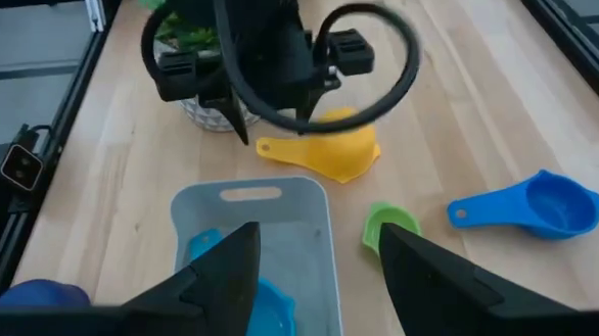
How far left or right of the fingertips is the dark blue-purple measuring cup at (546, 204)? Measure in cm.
25.6 to the right
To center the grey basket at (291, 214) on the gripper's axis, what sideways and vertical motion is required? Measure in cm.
1.6 to the left, 10.1 down
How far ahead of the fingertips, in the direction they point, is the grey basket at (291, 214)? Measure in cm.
21.4
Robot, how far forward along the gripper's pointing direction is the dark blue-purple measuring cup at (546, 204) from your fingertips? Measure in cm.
22.1
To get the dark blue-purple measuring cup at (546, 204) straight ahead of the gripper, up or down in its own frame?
down
